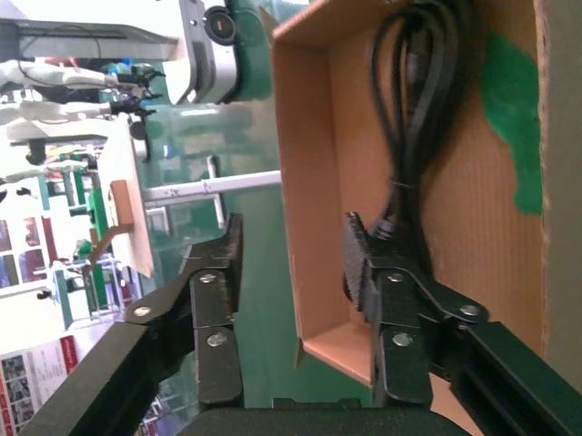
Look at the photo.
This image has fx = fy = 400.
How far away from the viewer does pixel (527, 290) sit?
205mm.
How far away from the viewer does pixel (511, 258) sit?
209mm.
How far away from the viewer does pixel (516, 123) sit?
194mm.
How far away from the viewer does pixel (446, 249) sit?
241mm.
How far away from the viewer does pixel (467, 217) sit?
225mm.
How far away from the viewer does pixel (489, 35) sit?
196mm.
